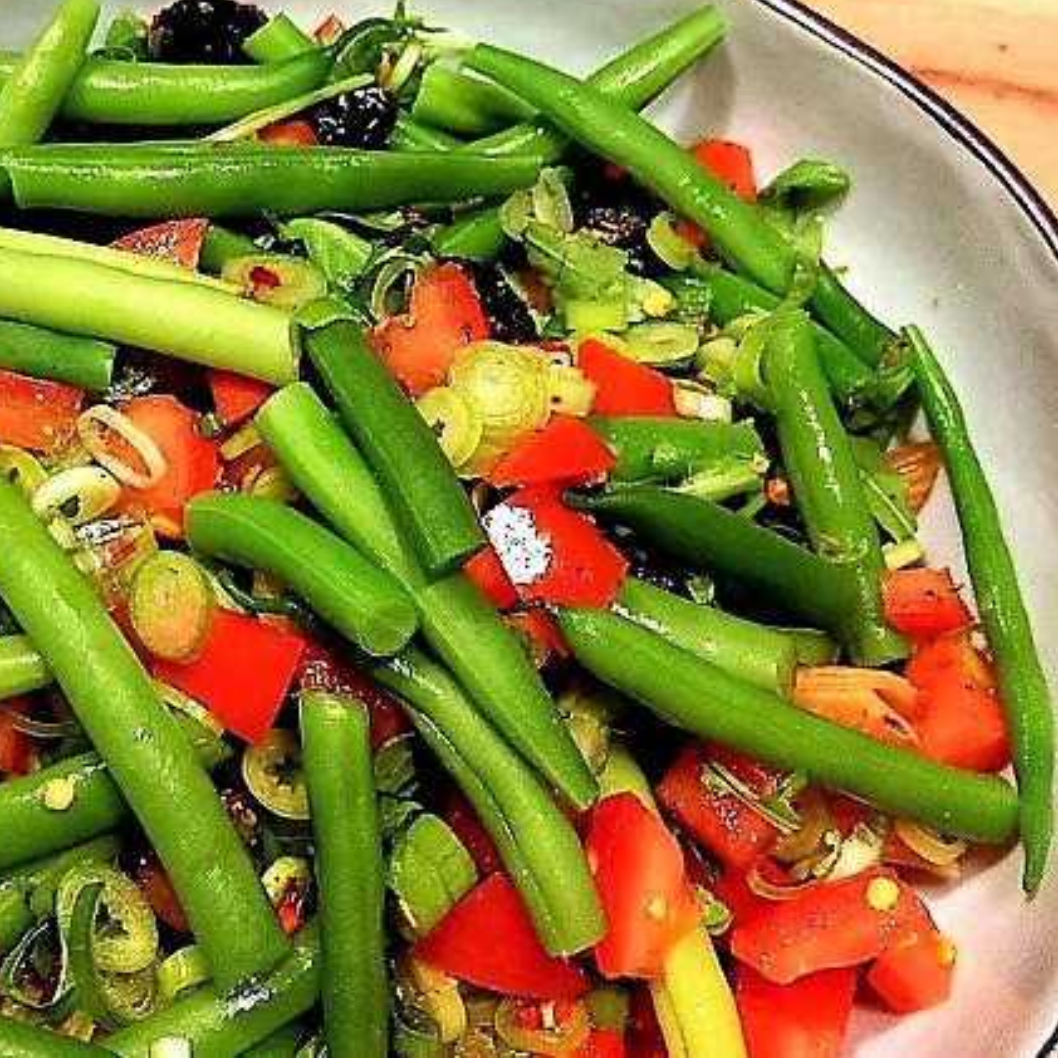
- the green bean near (998,614) estimated length: 88 millimeters
- physical length of the diced red tomato near (828,926): 28 millimeters
- farther from lens, the black olive near (204,28) or the sliced spring onion near (172,604): the black olive
- depth of the green bean near (998,614): 429 millimeters
- distance between the sliced spring onion near (172,604) and the green bean near (998,614): 128 millimeters
- Euclidean the black olive near (204,28)–the diced red tomato near (828,926): 184 millimeters
